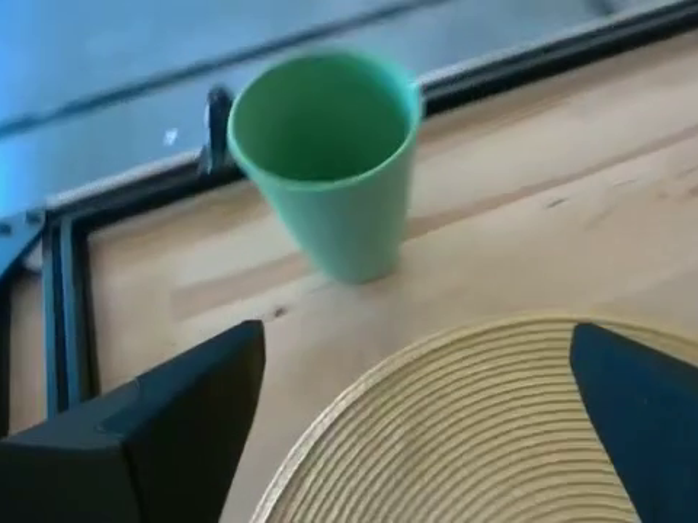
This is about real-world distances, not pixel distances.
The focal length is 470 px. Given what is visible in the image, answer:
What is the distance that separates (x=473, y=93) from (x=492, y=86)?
0.058 ft

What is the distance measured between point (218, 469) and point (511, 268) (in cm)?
26.0

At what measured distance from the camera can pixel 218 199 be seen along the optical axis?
1.201 feet

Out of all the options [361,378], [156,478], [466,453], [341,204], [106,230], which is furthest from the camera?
[106,230]

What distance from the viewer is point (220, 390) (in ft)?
0.274

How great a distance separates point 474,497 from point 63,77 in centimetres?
222.6

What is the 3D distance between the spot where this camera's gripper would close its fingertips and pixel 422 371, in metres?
0.178

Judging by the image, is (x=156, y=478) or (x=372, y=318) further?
(x=372, y=318)

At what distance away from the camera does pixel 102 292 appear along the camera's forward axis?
1.111 feet

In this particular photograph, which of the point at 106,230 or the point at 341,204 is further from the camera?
the point at 106,230

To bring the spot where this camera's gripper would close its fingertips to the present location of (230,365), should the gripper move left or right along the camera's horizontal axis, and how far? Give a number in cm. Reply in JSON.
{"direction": "left", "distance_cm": 4.0}

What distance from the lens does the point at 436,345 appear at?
0.284 meters

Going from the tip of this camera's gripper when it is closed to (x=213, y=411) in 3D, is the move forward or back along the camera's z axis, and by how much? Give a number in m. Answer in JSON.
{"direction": "back", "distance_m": 0.027}

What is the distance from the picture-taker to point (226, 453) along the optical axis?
0.088 m

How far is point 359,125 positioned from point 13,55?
2373 millimetres

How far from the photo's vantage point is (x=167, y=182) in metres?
0.359

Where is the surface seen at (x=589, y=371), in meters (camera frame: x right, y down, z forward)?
(0.051, 0.023, 0.095)

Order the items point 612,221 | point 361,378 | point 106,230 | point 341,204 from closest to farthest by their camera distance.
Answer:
point 341,204 → point 361,378 → point 612,221 → point 106,230

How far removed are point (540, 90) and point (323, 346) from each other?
27.4 centimetres

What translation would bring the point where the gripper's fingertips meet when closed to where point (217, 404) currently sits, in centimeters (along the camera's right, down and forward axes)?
(-4.1, 0.5, -2.5)

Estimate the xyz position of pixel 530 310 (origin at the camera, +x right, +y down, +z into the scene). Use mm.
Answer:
(115, 31, 291)

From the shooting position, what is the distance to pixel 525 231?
0.318 meters

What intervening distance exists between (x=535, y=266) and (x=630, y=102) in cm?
17.6

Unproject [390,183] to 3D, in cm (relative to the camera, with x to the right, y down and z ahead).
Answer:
(1.9, -3.5, 20.9)

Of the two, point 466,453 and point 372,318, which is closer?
point 466,453

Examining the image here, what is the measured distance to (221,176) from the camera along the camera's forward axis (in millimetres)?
352

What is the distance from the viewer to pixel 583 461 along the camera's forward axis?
0.243 meters
